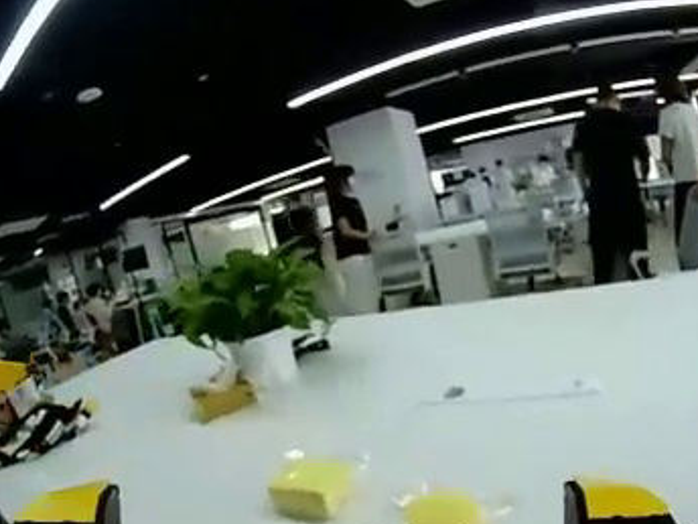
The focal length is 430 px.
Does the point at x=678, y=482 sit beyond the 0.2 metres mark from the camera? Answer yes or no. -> yes
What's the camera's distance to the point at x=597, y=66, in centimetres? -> 506.8 centimetres
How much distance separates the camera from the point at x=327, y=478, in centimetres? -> 45.9 centimetres
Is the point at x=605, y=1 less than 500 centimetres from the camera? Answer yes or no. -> yes
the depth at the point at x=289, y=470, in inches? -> 19.5 inches
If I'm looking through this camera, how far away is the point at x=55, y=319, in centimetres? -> 484.7 centimetres
